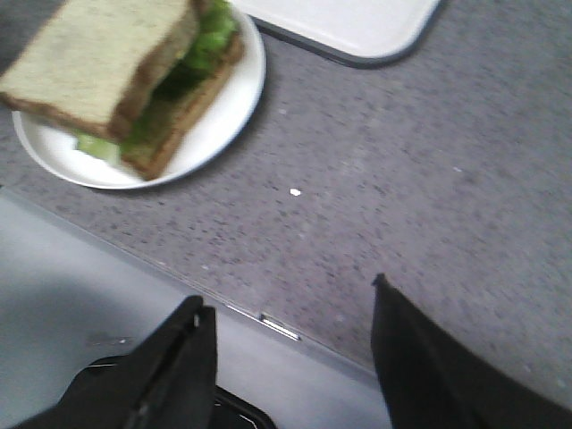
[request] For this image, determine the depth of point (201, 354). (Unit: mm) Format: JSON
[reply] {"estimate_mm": 100}
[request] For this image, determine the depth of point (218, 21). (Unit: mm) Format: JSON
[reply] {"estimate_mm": 309}
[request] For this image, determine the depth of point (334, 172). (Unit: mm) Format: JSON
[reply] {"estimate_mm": 310}
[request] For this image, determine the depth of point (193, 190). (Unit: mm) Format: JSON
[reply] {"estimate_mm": 311}
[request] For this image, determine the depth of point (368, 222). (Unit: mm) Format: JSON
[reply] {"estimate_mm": 296}
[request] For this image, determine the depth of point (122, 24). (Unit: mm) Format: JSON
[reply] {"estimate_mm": 281}
